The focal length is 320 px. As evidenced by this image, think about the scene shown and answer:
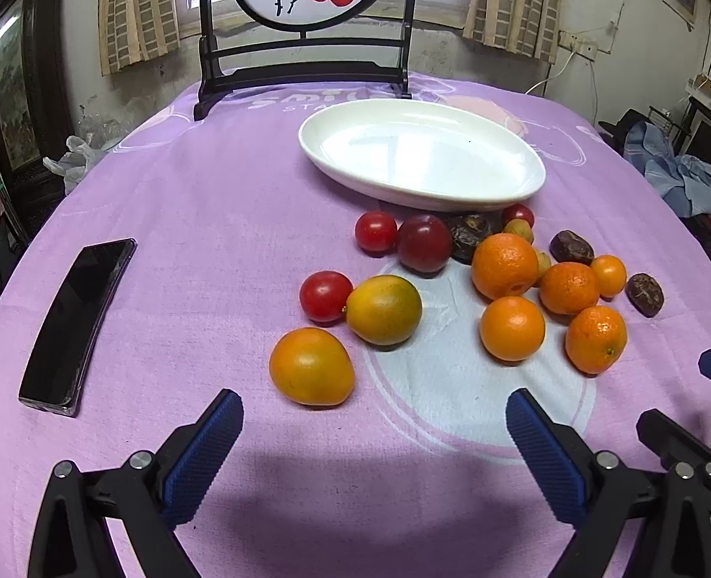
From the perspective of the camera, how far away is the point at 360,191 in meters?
0.24

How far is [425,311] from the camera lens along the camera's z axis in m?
0.20

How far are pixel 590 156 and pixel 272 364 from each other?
1.772 feet

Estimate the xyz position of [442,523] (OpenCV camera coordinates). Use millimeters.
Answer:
(39, 108, 115)

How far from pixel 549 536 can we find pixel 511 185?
0.30 meters

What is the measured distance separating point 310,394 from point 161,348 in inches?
4.21

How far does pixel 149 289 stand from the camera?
0.20 meters

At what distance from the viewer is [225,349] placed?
0.573ft

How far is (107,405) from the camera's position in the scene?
144 mm

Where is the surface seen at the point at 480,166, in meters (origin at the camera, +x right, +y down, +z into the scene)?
(0.135, -0.136, 0.316)

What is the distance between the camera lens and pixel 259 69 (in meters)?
0.45

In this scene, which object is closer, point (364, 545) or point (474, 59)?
point (364, 545)

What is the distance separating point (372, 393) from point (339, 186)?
0.629ft

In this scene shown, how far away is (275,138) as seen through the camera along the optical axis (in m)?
0.35

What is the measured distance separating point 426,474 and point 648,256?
13.09 inches

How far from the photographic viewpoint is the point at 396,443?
142 millimetres

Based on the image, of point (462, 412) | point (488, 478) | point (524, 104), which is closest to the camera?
point (488, 478)

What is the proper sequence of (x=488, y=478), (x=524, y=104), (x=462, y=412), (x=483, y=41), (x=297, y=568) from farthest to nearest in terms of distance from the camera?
(x=483, y=41) > (x=524, y=104) > (x=462, y=412) > (x=488, y=478) > (x=297, y=568)

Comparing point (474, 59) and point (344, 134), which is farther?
point (474, 59)

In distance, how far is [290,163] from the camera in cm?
30.6

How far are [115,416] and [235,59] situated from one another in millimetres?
1217

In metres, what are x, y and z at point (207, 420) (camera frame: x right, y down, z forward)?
(-0.045, 0.039, 0.084)

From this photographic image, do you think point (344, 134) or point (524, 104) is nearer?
point (344, 134)
